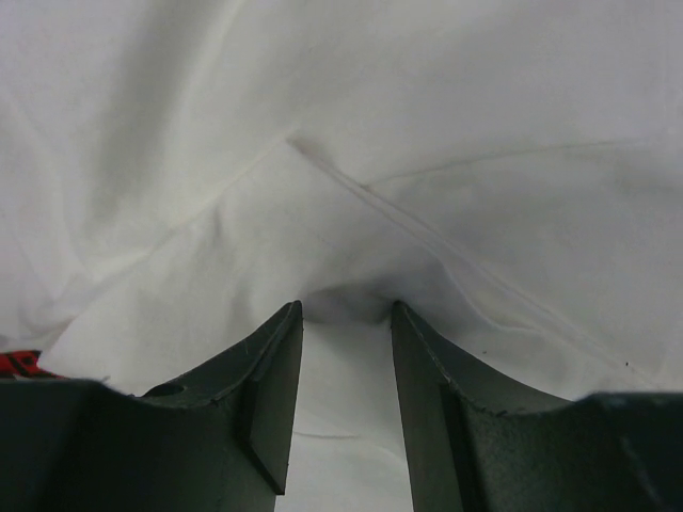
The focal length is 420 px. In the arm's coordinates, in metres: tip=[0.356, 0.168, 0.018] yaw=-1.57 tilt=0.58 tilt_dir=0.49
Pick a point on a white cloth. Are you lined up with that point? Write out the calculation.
White cloth: pixel (221, 160)
Spot straight below the gripper: (351, 305)
Gap right in the picture ≈ -0.047 m
Gap up in the picture ≈ 0.051 m
Picture right, in the arm's axes = (cos(yaw), sin(yaw)) = (cos(-1.57), sin(-1.57)) = (0.001, -1.000)
Picture up, in the arm's axes = (-sin(yaw), cos(yaw)) = (1.000, 0.001)
Move = gap right * picture right + gap up * picture up = -0.047 * (0.001, -1.000) + 0.051 * (1.000, 0.001) = (0.051, 0.047) m
Goal = tip + move = (0.356, 0.168) + (0.051, 0.047) = (0.407, 0.215) m
Distance to move = sqrt(0.051^2 + 0.047^2) = 0.069 m
Lined up (within 0.02 m)? 0.069 >= 0.02, so no
